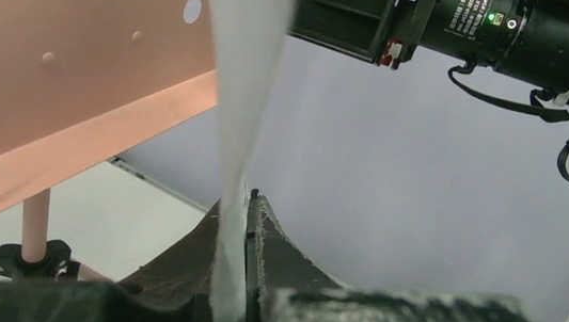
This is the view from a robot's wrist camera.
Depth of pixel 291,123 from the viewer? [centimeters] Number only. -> 82.7
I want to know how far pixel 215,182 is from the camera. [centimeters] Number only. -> 94.1
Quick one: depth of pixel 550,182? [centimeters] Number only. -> 73.2
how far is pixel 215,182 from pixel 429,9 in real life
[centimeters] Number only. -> 71.1
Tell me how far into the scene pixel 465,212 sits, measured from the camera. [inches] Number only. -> 31.4
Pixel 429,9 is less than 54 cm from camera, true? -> yes
